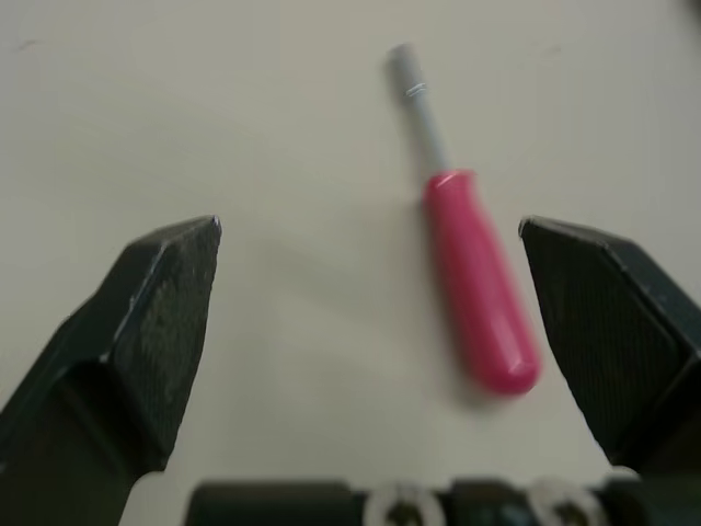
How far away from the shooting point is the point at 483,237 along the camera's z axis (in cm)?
17.0

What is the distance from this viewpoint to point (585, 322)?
73 millimetres

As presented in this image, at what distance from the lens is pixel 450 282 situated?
0.166 meters

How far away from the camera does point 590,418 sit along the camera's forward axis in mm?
72

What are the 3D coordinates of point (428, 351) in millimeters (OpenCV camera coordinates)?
(28, 31, 153)

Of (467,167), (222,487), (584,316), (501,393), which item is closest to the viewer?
(222,487)

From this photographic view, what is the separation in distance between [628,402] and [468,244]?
10.8 cm

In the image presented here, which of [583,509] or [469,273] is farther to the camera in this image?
[469,273]

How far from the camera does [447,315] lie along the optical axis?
0.163m

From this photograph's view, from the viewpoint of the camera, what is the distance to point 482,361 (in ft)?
0.472

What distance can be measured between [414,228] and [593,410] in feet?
0.392

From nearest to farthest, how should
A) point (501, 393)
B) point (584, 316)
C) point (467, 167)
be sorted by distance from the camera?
point (584, 316) < point (501, 393) < point (467, 167)

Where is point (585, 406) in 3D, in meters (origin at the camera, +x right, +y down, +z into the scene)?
(0.040, 0.025, 0.073)

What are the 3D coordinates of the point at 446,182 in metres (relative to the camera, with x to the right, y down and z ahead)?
(0.041, -0.035, 0.185)

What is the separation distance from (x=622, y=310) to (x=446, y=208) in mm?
119

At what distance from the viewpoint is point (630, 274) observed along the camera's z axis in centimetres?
6.4

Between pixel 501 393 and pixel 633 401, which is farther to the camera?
pixel 501 393

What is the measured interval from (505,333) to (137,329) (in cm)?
12.0

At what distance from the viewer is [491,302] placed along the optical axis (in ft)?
0.500

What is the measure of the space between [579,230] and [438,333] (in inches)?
3.38

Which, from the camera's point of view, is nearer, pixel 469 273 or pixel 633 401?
pixel 633 401

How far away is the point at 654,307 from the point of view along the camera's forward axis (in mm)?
59

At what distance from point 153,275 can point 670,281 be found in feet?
0.250
